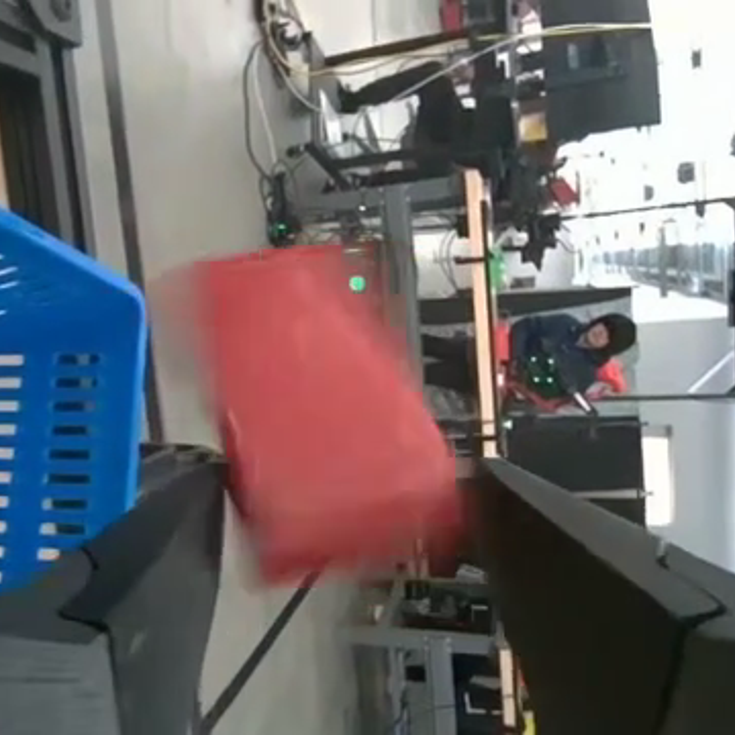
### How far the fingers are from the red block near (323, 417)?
1.3 centimetres

